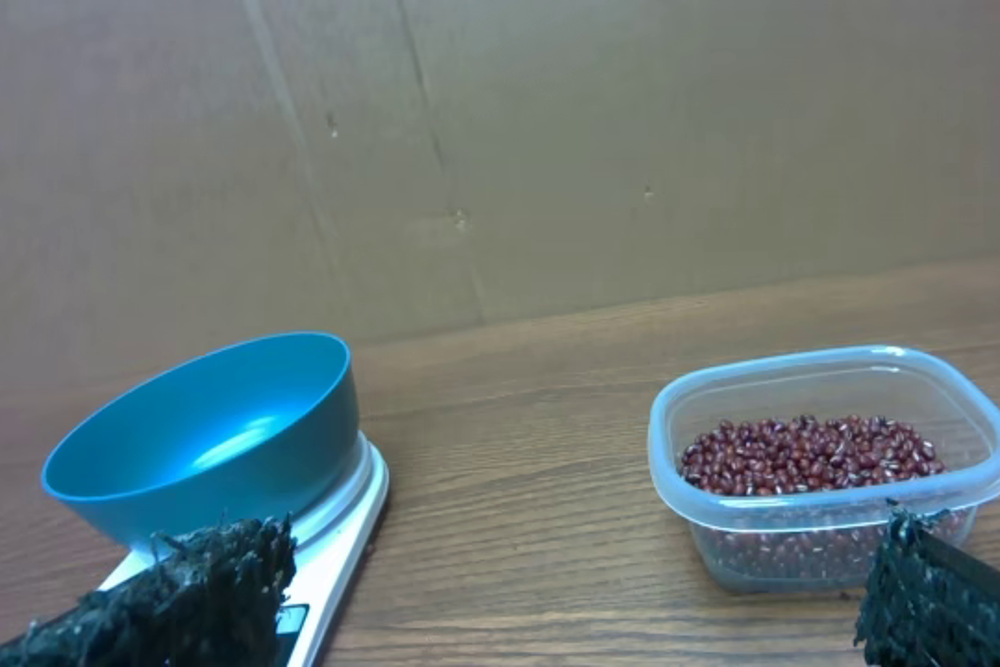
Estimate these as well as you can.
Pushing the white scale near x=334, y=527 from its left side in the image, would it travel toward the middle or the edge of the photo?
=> the middle
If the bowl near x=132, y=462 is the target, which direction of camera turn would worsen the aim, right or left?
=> right
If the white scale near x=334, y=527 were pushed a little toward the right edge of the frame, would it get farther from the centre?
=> no
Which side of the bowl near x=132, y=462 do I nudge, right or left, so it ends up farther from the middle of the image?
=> right
